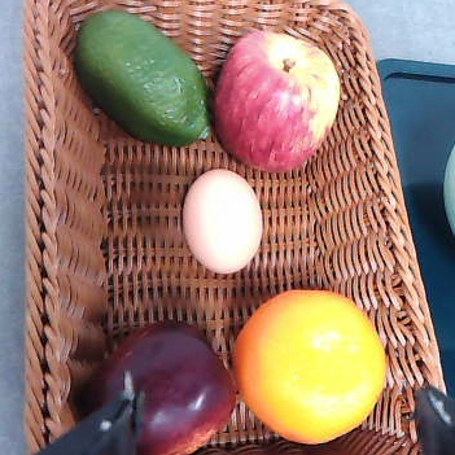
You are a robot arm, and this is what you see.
If a tape measure were stretched from the green avocado-like fruit at (134,71) to the red apple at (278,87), which way would it unroll in the image, left or right?
A) right
B) left
-> A)
If the camera were pointing due north, would the green avocado-like fruit at (134,71) be west or east of the red apple?
A) east
B) west
-> B)
If you cropped rows off the bottom of the photo one at a time, which of the egg at (221,213) or the green avocado-like fruit at (134,71) would disappear first?
A) the green avocado-like fruit
B) the egg
-> B)
Viewed upside down, would the red apple look lower in the photo than the egg at (221,213)?
A) yes
B) no
-> A)
